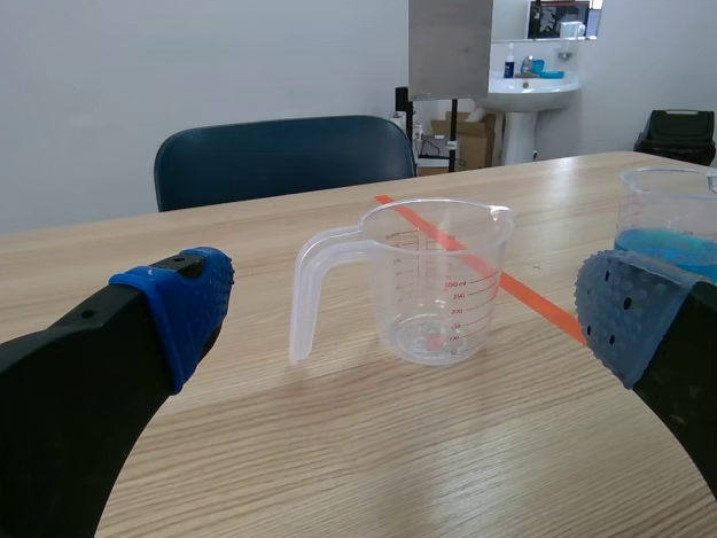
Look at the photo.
Operator: The point at (132, 14) is how far from the camera? Reply in plain English.
Robot: Measured from the camera, the point at (132, 14) is 1149 mm away.
Operator: Check whether the distance from the camera to the blue chair located at (278, 160) is below 400 mm.
Robot: no
Operator: Guess how far the point at (576, 22) is from the lens. Reply in plain English.
Robot: In this image, the depth of the point at (576, 22) is roughly 1913 mm.
Operator: how far is the blue chair located at (278, 160) from the point at (132, 14) in real life
Reply in plain English.
Robot: The distance of the point at (132, 14) from the blue chair located at (278, 160) is about 802 mm.
Operator: depth from camera for the point at (702, 204)
Reply in plain English.
Robot: The z-distance from the camera to the point at (702, 204) is 292 mm.
Operator: nearer the camera? the point at (361, 402) or the point at (23, 313)
Reply in plain English.
Robot: Of the point at (361, 402) and the point at (23, 313), the one in front from the camera's view is the point at (361, 402).
Operator: the camera and the point at (126, 343) more than 59 mm apart?
Robot: yes
